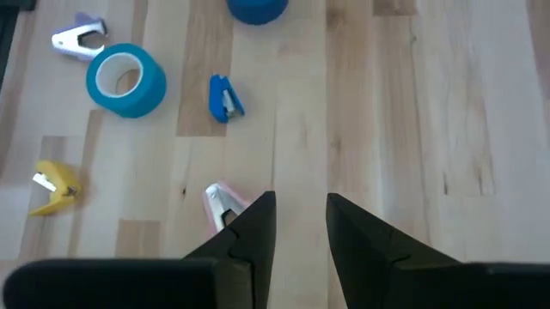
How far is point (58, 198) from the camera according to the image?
0.765 ft

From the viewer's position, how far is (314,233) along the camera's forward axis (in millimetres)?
224

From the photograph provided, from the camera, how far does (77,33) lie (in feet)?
0.88

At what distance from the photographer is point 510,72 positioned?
0.23 m

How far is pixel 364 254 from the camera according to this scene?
68 millimetres

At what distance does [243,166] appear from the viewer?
24.0cm

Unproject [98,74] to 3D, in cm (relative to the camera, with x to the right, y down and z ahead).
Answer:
(-15.4, -7.1, 24.2)

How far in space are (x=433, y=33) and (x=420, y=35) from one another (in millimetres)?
11

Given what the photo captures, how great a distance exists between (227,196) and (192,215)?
34 millimetres

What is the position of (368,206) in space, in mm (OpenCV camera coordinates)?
(75, 41, 224)

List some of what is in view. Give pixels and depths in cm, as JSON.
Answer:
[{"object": "pink remover", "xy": [222, 202], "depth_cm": 23.1}]

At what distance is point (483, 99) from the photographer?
23.2 cm

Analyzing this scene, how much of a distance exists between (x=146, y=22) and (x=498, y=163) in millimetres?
342

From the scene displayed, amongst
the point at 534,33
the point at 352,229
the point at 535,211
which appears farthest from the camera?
the point at 534,33

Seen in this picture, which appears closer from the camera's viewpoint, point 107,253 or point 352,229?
point 352,229

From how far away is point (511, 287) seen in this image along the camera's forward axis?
35mm

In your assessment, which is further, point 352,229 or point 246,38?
point 246,38

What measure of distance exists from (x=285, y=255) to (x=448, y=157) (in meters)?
0.15
